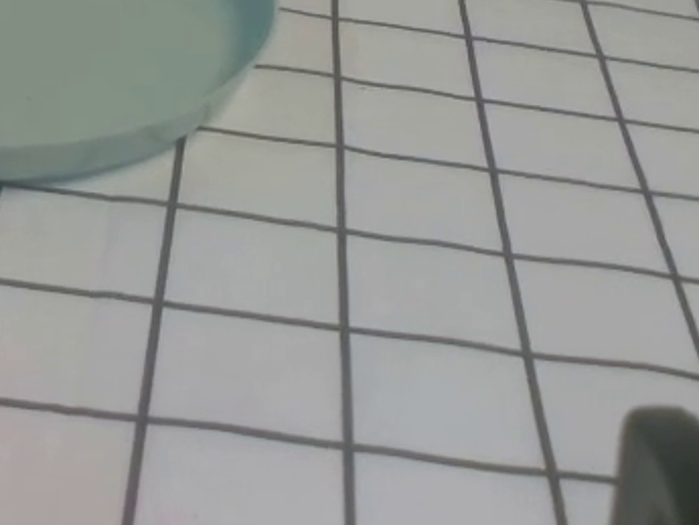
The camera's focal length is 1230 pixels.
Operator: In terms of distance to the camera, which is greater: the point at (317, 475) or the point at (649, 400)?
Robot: The point at (649, 400).
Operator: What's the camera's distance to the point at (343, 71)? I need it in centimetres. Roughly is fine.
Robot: About 43 centimeters.
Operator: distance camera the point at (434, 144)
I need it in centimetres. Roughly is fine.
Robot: About 40 centimeters.
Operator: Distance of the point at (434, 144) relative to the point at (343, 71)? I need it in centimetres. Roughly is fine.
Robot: About 5 centimeters.
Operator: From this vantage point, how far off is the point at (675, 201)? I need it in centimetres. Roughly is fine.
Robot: About 40 centimeters.
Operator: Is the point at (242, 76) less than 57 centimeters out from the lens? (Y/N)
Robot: Y.
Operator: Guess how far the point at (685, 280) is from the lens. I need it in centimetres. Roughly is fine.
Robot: About 37 centimeters.
